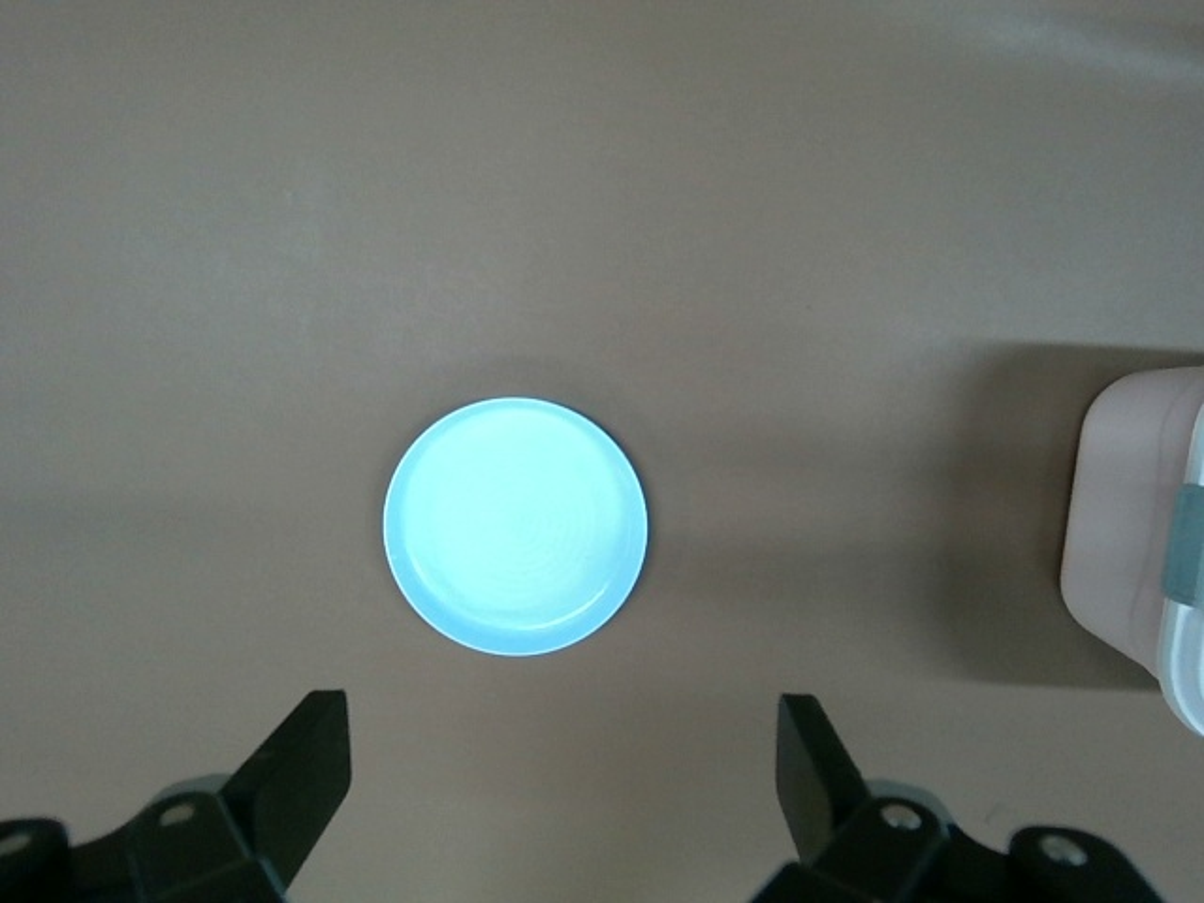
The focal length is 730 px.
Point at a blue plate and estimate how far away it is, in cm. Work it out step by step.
Location: (516, 512)
Edge pixels: (384, 526), (646, 526)
Span in pixels = 646 - 384 = 262 px
Physical span ≈ 18.5 cm
Distance from the camera = focal length * physical span / span in pixels = 730 * 18.5 / 262 = 51.5 cm
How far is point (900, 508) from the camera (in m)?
0.54
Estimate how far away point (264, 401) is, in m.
0.52
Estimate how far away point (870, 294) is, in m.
0.52
